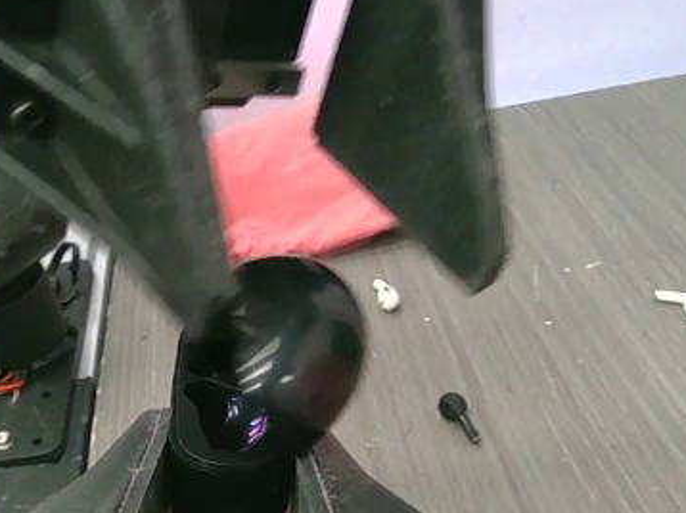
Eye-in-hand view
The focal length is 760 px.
Tell me how far into the scene the spot at (393, 48) sits, measured from the camera.
Answer:
Looks like 18.6cm.
Going by depth from the camera, is the spot at (87, 443) the nearer one relative to the spot at (236, 192)?
Answer:
yes
Is the spot at (173, 245) located more distant from the camera compared to the spot at (621, 121)?
Answer:
no
I'd like to know the distance between the spot at (393, 48) and the spot at (236, 192).
Answer:
I get 40.9cm.
In terms of distance to the camera, which is greater: the spot at (207, 274) or the spot at (420, 490)?
Answer:
The spot at (420, 490) is further away.
what's the real distance the spot at (621, 121) to the spot at (87, 443)
Answer:
Close to 50.5cm.
